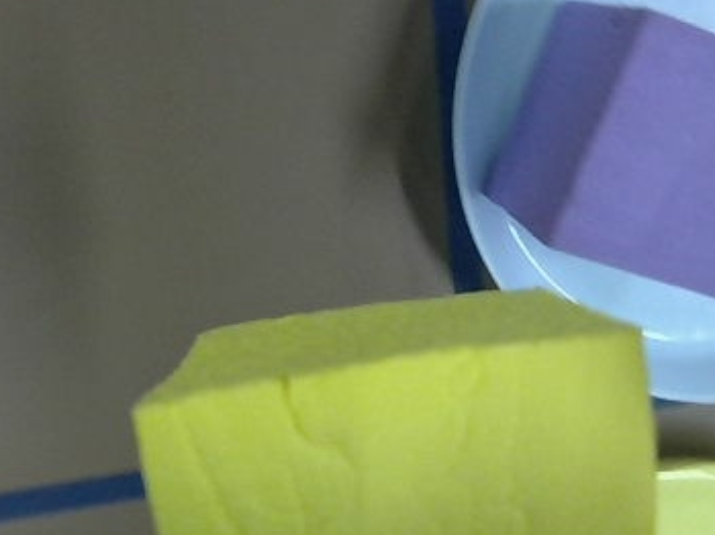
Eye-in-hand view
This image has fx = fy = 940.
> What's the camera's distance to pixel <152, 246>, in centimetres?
around 28.7 cm
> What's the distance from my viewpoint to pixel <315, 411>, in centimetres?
around 10.8 cm
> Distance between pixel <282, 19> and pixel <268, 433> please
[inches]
around 7.5 in
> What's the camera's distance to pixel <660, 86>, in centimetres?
around 23.2 cm
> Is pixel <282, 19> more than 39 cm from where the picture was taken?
no
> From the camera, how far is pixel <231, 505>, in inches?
around 4.3 in
